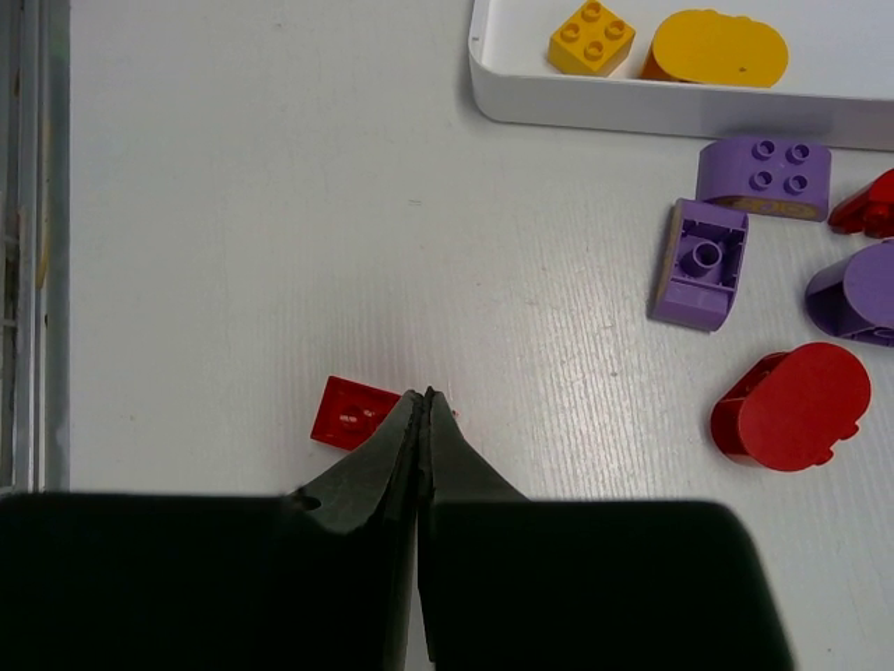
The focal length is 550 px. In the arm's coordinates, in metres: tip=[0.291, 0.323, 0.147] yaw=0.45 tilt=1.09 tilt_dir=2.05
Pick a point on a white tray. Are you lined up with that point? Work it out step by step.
White tray: at (833, 98)
Where the gripper would land if lowered straight down: (451, 429)
Offset right in the picture ≈ 0.175 m
Offset up in the picture ≈ 0.146 m
Picture right, in the arm's axes = (cos(yaw), sin(yaw)) = (cos(0.45), sin(0.45)) = (0.900, 0.435)
Picture up, in the arm's axes = (-sin(yaw), cos(yaw)) = (-0.435, 0.900)
Move = offset right · picture right + offset up · picture up = 0.175 · (0.900, 0.435) + 0.146 · (-0.435, 0.900) = (0.094, 0.208) m
Target = tip + move = (0.291, 0.323) + (0.094, 0.208) = (0.385, 0.531) m
Distance to move = √(0.094² + 0.208²) = 0.228 m
Lined up (within 0.02 m)? 0.228 ≥ 0.02, so no
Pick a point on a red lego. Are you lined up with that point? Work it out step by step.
Red lego: at (352, 411)
Where the gripper would land if lowered straight down: (451, 429)
Offset right in the picture ≈ -0.047 m
Offset up in the picture ≈ 0.007 m
Picture right, in the arm's axes = (cos(yaw), sin(yaw)) = (cos(0.45), sin(0.45)) = (0.900, 0.435)
Picture up, in the arm's axes = (-sin(yaw), cos(yaw)) = (-0.435, 0.900)
Move = offset right · picture right + offset up · picture up = -0.047 · (0.900, 0.435) + 0.007 · (-0.435, 0.900) = (-0.045, -0.014) m
Target = tip + move = (0.291, 0.323) + (-0.045, -0.014) = (0.246, 0.309) m
Distance to move = √((-0.045)² + (-0.014)²) = 0.047 m
Lined up (within 0.02 m)? 0.047 ≥ 0.02, so no
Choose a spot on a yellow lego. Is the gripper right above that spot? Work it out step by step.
Yellow lego: at (594, 41)
Where the gripper would land if lowered straight down: (451, 429)
Offset right in the picture ≈ 0.074 m
Offset up in the picture ≈ 0.194 m
Picture right, in the arm's axes = (cos(yaw), sin(yaw)) = (cos(0.45), sin(0.45)) = (0.900, 0.435)
Picture up, in the arm's axes = (-sin(yaw), cos(yaw)) = (-0.435, 0.900)
Move = offset right · picture right + offset up · picture up = 0.074 · (0.900, 0.435) + 0.194 · (-0.435, 0.900) = (-0.018, 0.207) m
Target = tip + move = (0.291, 0.323) + (-0.018, 0.207) = (0.273, 0.530) m
Distance to move = √((-0.018)² + 0.207²) = 0.208 m
Lined up (within 0.02 m)? 0.208 ≥ 0.02, so no
